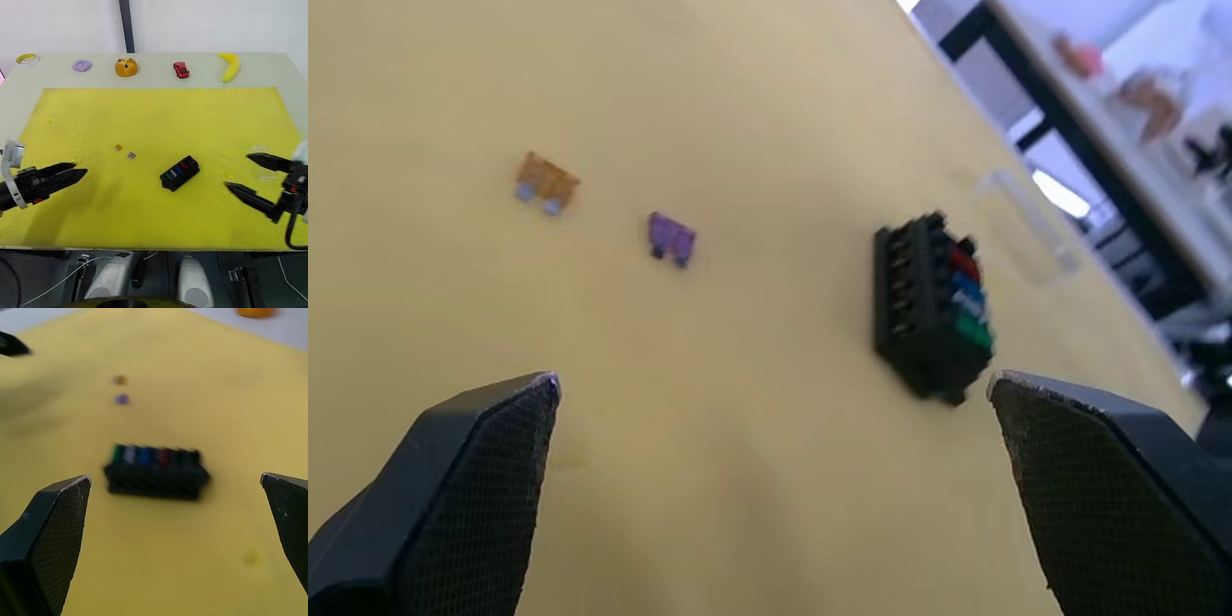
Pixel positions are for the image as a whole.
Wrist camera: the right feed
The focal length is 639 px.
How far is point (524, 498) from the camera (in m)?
0.09
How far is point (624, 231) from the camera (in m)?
0.23
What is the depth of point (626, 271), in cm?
21.4
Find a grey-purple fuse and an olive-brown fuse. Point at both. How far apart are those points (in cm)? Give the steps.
Grey-purple fuse: at (670, 239), depth ≈ 22.7 cm
Olive-brown fuse: at (547, 184), depth ≈ 20.8 cm
Gap across the image ≈ 4.1 cm
Depth gap = 22.7 − 20.8 = 1.9 cm
Straight-line distance = √(gap across the image² + depth gap²) = √(4.1² + 1.9²) = 4.5 cm
